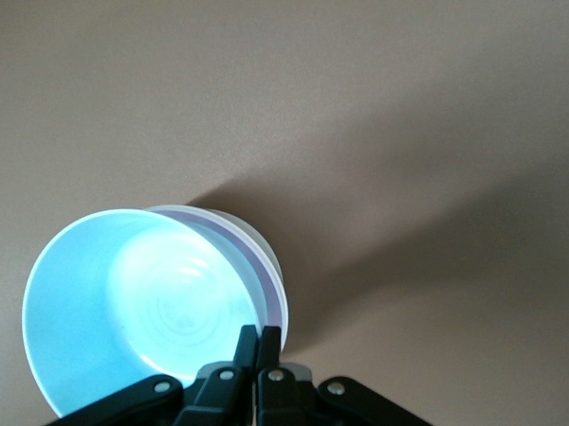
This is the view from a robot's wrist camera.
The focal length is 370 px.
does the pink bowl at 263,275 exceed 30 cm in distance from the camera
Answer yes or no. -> No.
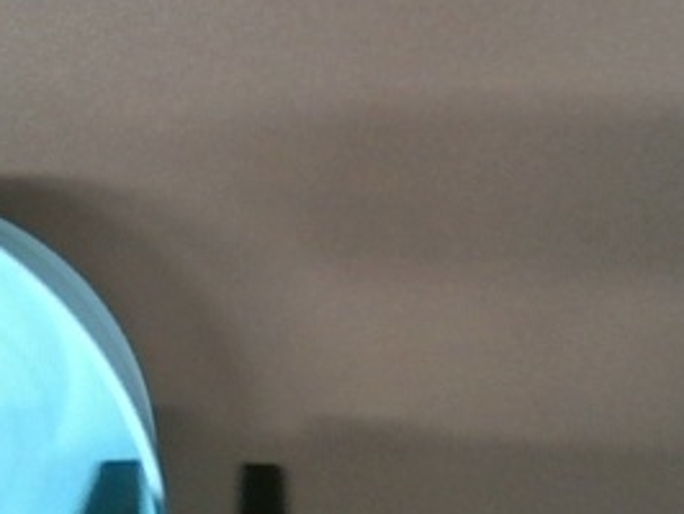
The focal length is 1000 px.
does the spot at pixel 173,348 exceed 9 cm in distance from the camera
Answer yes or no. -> Yes.
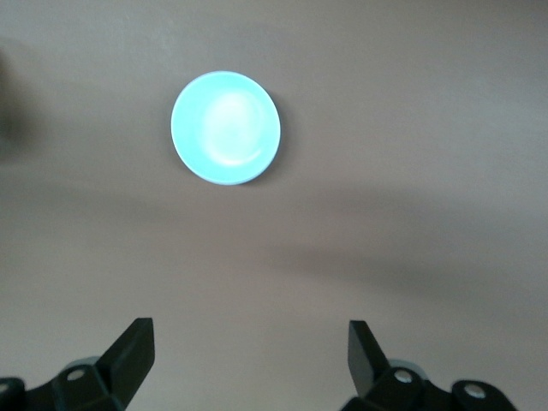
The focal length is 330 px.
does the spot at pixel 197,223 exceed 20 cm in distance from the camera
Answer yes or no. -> Yes.
